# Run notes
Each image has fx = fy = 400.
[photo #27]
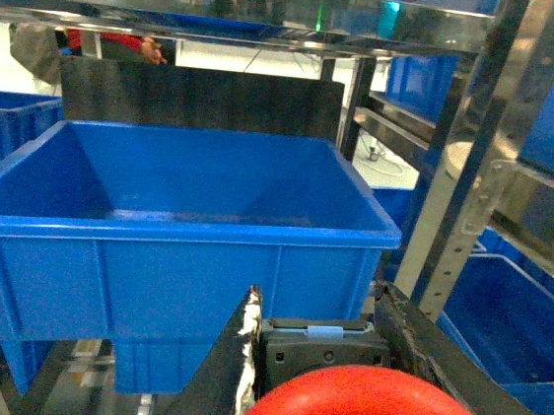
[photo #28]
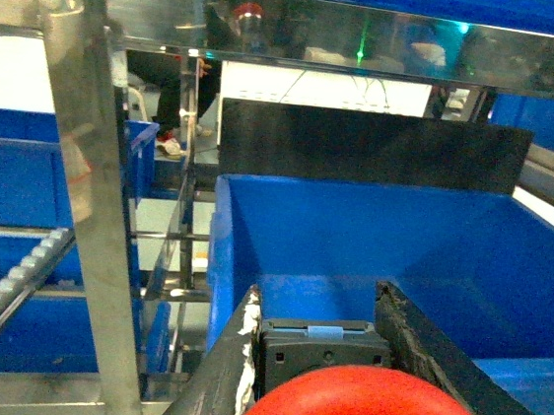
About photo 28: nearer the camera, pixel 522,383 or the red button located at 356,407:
the red button located at 356,407
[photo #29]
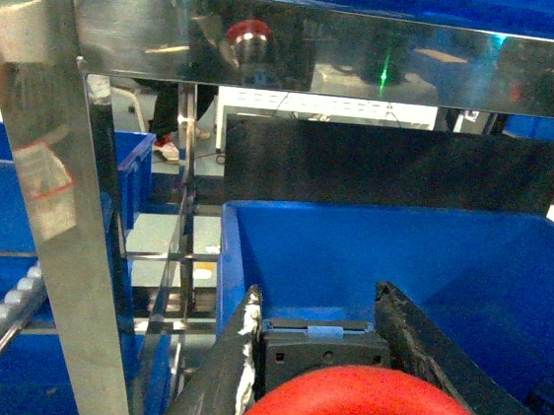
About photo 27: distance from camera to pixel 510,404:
0.062 m
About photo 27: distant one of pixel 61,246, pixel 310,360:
pixel 61,246
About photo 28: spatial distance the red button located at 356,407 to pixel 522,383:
0.302 m
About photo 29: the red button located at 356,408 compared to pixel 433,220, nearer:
the red button located at 356,408
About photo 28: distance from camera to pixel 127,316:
0.347 m
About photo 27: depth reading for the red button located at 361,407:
0.061 m
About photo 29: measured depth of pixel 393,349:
0.087 m
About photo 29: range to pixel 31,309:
0.587 m
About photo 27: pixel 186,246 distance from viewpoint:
0.400 m
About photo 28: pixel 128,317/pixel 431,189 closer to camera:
pixel 128,317
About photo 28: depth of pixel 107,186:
0.280 m
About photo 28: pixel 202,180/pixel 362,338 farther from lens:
pixel 202,180
